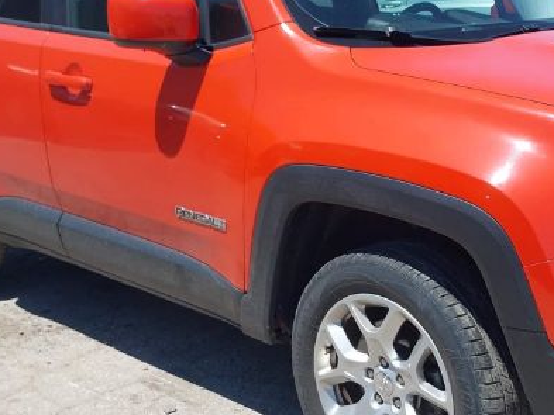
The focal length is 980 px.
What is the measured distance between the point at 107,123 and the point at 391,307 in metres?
1.40

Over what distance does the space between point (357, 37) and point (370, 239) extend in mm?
648

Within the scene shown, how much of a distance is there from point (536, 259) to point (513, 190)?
0.60 ft

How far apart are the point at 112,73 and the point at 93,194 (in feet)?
1.62

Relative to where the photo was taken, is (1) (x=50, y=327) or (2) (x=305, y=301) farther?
(1) (x=50, y=327)

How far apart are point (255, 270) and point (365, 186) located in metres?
0.59

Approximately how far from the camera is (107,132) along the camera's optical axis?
3.66 metres

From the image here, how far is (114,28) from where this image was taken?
3224 mm

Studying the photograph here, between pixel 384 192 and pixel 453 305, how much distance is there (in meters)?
0.36

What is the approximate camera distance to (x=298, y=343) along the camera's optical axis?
3117 mm

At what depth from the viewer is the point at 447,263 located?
8.96ft

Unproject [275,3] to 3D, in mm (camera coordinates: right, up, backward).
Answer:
(-4, 665, -3178)

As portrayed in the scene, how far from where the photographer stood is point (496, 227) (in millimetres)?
2453

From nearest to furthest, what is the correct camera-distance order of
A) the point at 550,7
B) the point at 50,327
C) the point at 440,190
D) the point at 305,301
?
the point at 440,190, the point at 305,301, the point at 550,7, the point at 50,327

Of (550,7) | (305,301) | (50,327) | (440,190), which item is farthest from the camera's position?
(50,327)

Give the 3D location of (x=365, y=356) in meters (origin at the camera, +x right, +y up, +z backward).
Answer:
(0.27, -0.45, -2.93)

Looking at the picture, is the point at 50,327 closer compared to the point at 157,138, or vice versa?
the point at 157,138

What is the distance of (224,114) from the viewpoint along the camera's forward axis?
10.5 feet

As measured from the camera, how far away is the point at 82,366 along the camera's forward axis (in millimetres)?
4165

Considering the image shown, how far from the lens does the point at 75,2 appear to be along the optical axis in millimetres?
3925

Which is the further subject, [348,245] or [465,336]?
[348,245]

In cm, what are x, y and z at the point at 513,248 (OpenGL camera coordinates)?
(60, -10, -244)

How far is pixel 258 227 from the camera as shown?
10.2 feet
